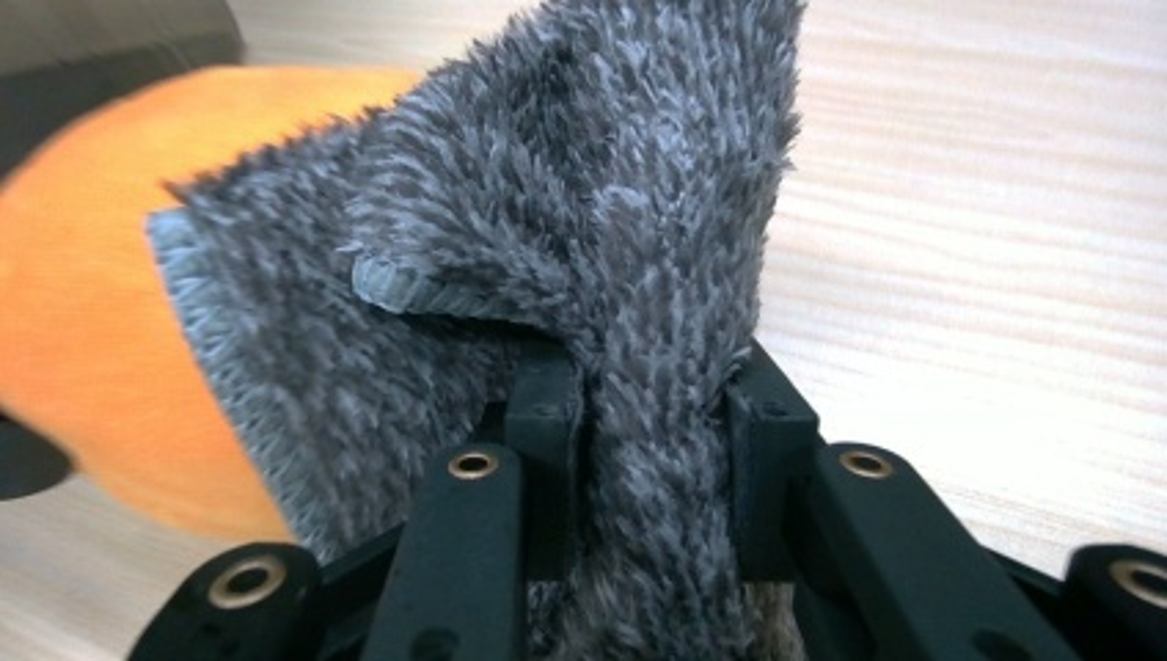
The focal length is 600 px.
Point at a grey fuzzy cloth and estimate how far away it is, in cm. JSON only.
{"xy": [546, 199], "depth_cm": 9.2}
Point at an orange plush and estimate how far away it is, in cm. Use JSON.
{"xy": [103, 384], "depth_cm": 11.5}
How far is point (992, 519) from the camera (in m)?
0.159
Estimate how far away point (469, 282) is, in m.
0.087
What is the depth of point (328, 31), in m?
0.333
